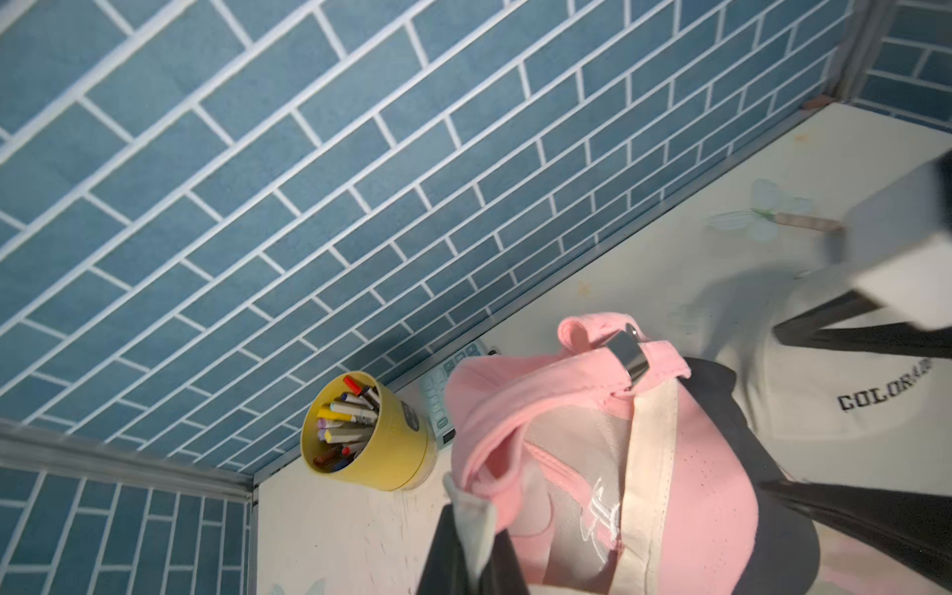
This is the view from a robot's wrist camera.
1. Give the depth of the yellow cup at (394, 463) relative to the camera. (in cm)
40.1 cm
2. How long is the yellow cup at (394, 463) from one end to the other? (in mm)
172 mm
